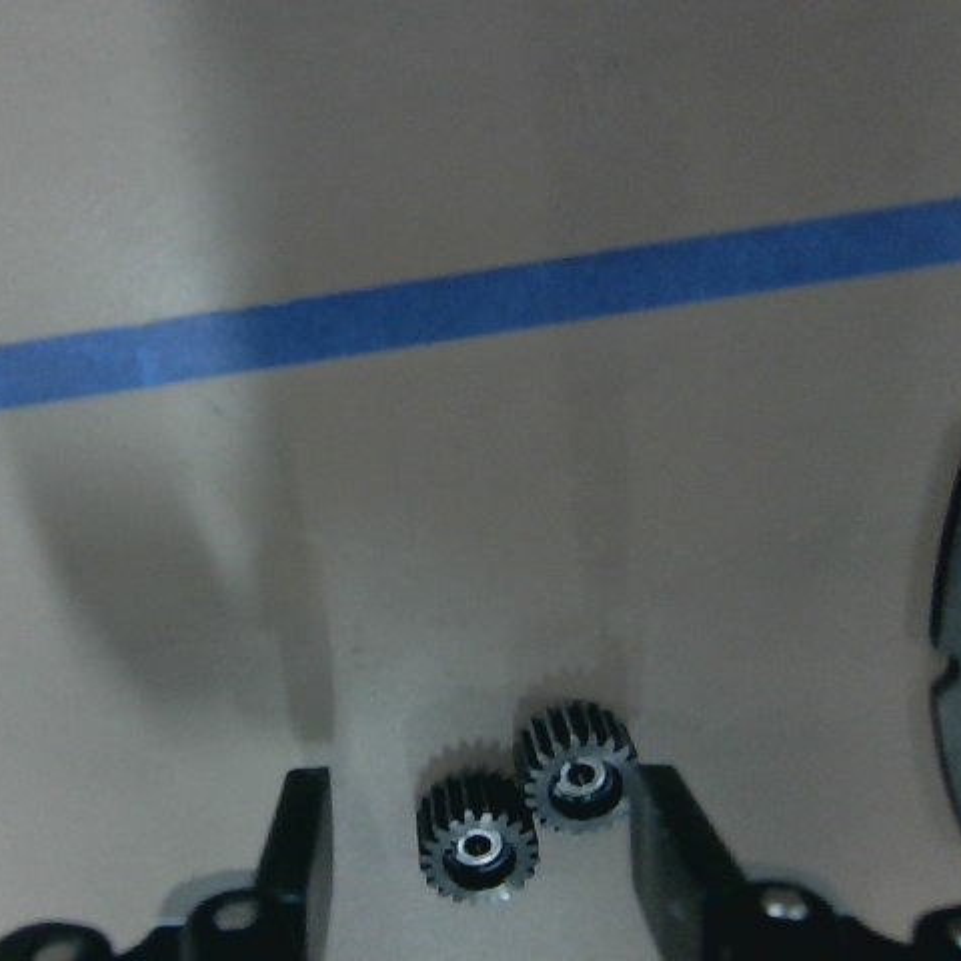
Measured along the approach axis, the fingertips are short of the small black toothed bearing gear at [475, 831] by 0.6 centimetres.
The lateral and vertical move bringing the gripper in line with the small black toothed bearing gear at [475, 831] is 0.0 centimetres to the left and 0.6 centimetres down.
